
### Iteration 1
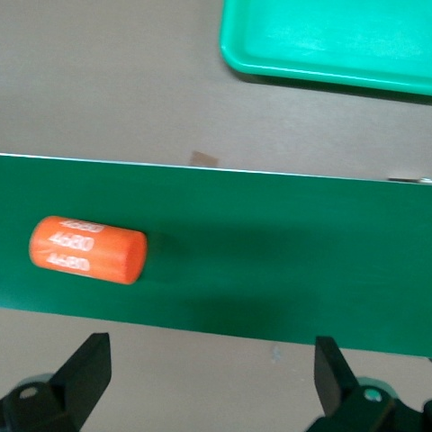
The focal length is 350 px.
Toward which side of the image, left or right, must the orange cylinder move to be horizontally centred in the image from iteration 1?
right


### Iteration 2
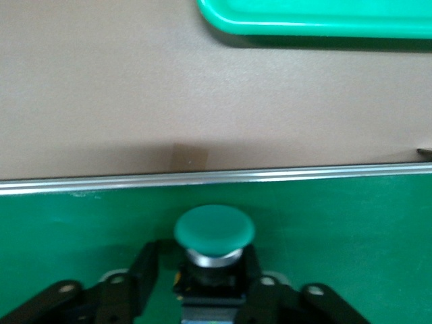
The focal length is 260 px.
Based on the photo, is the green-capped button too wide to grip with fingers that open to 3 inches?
No.

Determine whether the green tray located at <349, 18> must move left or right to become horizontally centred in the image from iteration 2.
left

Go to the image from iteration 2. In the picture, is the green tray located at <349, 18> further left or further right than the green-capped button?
right

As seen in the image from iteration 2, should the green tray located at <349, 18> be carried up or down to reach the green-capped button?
down

